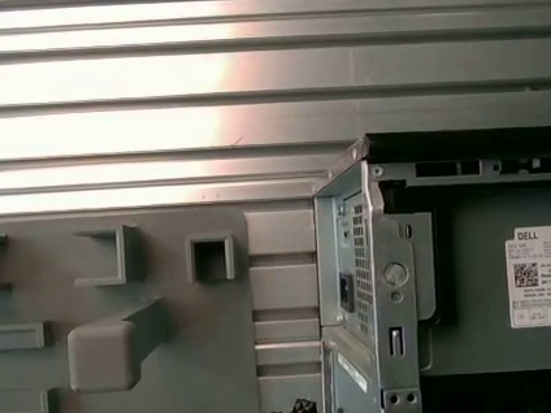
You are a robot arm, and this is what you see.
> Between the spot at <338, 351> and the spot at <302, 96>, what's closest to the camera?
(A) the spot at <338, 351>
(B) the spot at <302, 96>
A
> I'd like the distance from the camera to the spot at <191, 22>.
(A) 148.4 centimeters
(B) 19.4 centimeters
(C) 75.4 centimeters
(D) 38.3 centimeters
D
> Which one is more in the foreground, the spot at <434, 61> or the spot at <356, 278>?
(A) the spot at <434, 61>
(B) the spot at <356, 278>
B
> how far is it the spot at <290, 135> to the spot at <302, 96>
3.0 centimeters.
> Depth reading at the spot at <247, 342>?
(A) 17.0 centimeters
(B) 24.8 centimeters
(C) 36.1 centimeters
C
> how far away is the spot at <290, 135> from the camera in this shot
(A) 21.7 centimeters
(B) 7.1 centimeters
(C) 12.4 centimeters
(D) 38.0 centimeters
D
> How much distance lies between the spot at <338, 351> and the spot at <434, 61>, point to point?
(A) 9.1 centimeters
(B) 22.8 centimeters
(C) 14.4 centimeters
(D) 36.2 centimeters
B
